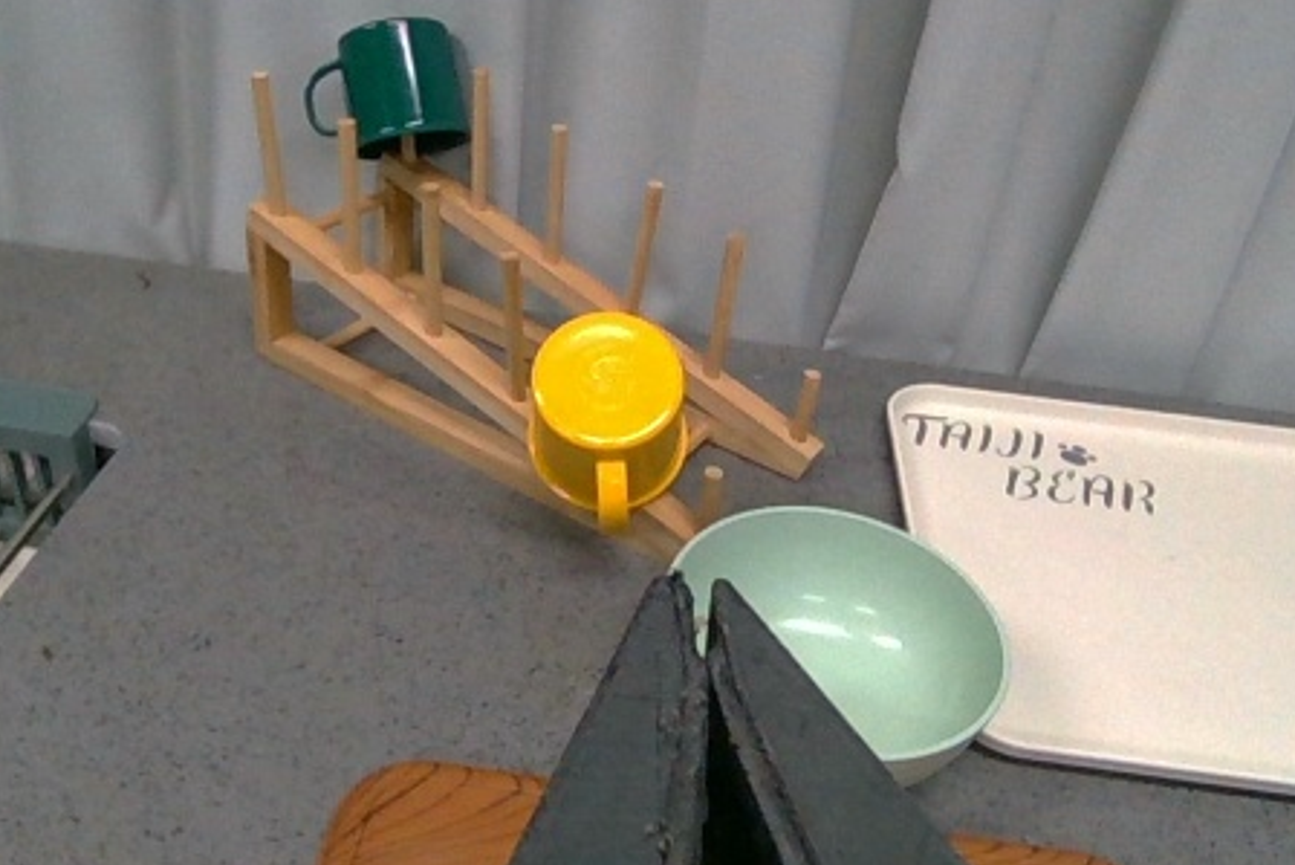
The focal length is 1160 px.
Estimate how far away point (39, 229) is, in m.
0.796
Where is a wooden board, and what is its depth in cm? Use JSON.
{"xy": [417, 840], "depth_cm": 41.4}
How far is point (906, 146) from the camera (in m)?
0.658
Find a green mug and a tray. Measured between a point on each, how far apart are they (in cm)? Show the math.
Green mug: at (400, 70), depth ≈ 66.9 cm
Tray: at (1241, 606), depth ≈ 56.9 cm
Offset in the image plane ≈ 52.3 cm
Depth offset = 66.9 − 56.9 = 10.0 cm
Straight-line distance = √(offset in the image plane² + depth offset²) = √(52.3² + 10.0²) = 53.2 cm
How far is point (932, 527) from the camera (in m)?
0.601
